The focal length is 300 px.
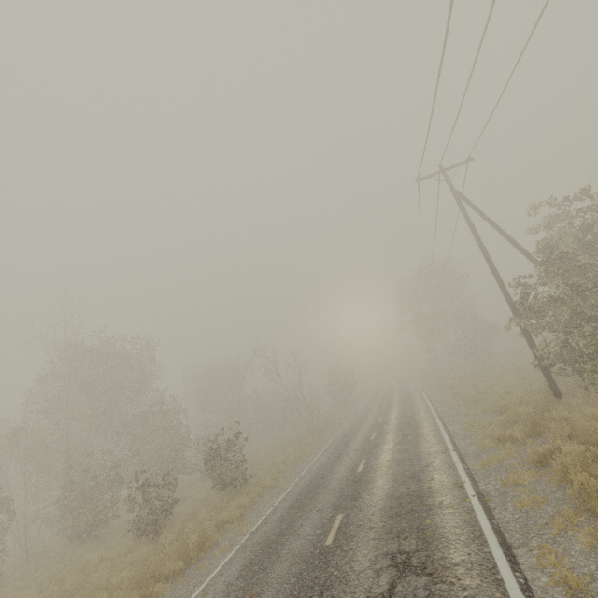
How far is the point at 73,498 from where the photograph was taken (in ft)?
57.9

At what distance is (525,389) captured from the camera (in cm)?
1570

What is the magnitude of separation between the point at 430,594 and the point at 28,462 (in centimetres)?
2519

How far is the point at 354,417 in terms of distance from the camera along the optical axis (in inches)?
1125

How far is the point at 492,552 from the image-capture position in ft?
17.5

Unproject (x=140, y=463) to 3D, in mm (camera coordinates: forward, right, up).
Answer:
(21531, -11405, -11876)

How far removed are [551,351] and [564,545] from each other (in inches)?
393

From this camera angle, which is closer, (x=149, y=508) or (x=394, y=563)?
(x=394, y=563)

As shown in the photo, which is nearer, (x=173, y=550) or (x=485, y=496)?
(x=485, y=496)

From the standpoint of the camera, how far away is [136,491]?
13.9 meters

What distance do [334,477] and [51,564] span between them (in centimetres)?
1589

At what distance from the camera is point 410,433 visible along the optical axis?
15062 mm

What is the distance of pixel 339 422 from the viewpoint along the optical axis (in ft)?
98.7

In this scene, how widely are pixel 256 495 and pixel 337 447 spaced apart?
19.3 feet

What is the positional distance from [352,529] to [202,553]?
5998 mm

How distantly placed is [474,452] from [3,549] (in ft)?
78.5

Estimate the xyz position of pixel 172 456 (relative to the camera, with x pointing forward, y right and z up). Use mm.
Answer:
(22984, -9732, -12103)

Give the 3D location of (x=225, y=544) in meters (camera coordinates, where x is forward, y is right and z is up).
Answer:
(10.19, -2.50, -8.36)

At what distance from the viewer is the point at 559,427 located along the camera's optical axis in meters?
8.49

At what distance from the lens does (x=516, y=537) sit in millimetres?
5676

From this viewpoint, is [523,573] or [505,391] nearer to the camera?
[523,573]

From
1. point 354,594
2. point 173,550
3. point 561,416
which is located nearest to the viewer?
point 354,594

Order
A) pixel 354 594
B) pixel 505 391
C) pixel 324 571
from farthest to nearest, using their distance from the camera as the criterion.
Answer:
pixel 505 391 → pixel 324 571 → pixel 354 594
